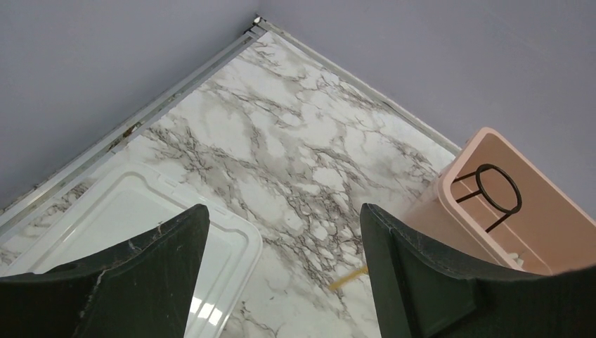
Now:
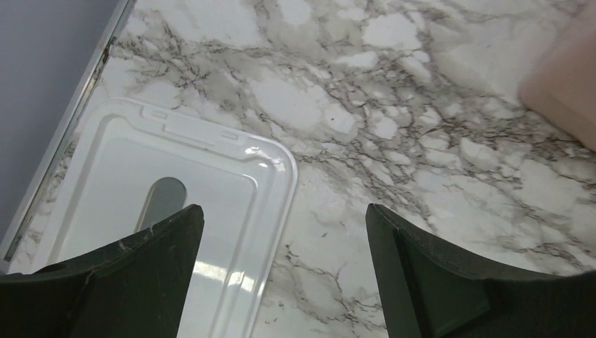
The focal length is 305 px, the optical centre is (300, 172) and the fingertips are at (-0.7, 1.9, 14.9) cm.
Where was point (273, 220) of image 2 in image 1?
[240, 278]
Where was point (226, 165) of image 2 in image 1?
[213, 230]
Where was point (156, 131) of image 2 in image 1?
[166, 193]
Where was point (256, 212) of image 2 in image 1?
[228, 269]
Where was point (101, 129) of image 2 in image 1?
[119, 180]
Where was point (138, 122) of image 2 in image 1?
[153, 183]
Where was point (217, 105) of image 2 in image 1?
[212, 189]
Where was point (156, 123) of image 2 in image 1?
[167, 188]
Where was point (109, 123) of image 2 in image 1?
[125, 178]
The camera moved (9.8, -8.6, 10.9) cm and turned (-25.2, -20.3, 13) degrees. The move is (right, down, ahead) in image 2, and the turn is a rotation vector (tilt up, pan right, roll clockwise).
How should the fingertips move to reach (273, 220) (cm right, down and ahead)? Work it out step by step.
Match in image 1: (240, 278)
Lens distortion: small
Corrected for the turn = (240, 278) rotated by (25.2, 20.3, -13) degrees = (360, 138)
Parallax in x = 360 - 273 = 87 px
Pixels from centre = 360 - 300 = 60 px
Depth = (focal length * move right - pixels from centre * move ahead) / parallax = (305 * 9.8 - 60 * 10.9) / 87 = (2989 - 654) / 87 = 2335 / 87 = 26.8 cm
Right of the camera = (x - centre x) * depth / focal length = (273 - 300) * 26.8 / 305 = -2.4 cm
Down from the camera = (y - centre y) * depth / focal length = (220 - 172) * 26.8 / 305 = 4.2 cm
From the fingertips = (right, down, depth) - fingertips = (-2.4, 4.2, 26.8) - (-0.7, 1.9, 14.9) = (-1.7, 2.3, 11.9) cm
Would closing now pinch that exact spot? no
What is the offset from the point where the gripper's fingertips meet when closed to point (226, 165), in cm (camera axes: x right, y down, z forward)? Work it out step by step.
Match in image 1: (213, 230)
Lens distortion: small
Corrected for the turn = (213, 230) rotated by (25.2, 20.3, -13) degrees = (323, 99)
Parallax in x = 323 - 226 = 97 px
Pixels from centre = 323 - 300 = 23 px
Depth = (focal length * move right - pixels from centre * move ahead) / parallax = (305 * 9.8 - 23 * 10.9) / 97 = (2989 - 250.7) / 97 = 2738.3 / 97 = 28.2 cm
Right of the camera = (x - centre x) * depth / focal length = (226 - 300) * 28.2 / 305 = -6.8 cm
Down from the camera = (y - centre y) * depth / focal length = (165 - 172) * 28.2 / 305 = -0.6 cm
From the fingertips = (right, down, depth) - fingertips = (-6.8, -0.6, 28.2) - (-0.7, 1.9, 14.9) = (-6.1, -2.5, 13.3) cm
Would closing now pinch that exact spot? no
